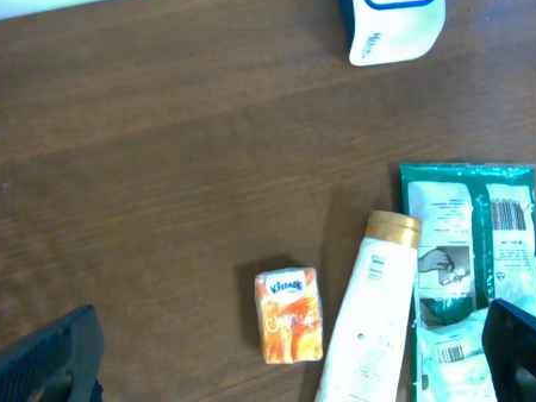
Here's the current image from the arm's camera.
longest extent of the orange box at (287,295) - 3.0 inches
